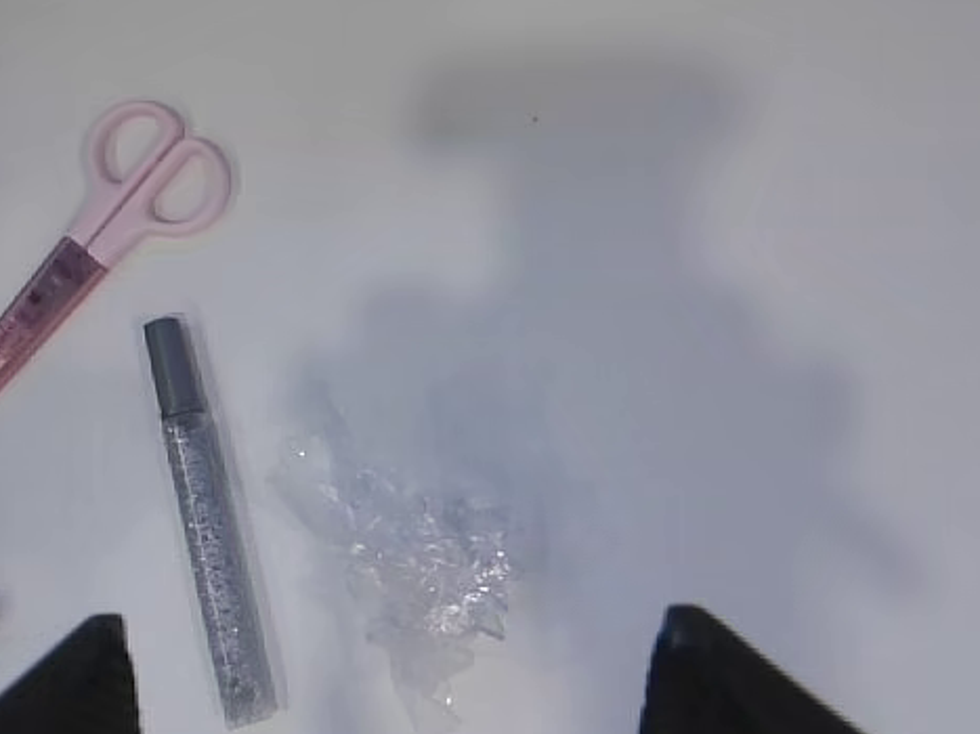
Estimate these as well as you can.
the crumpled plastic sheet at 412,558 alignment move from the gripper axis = Right 11 mm and down 96 mm
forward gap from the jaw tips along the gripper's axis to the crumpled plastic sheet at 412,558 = 172 mm
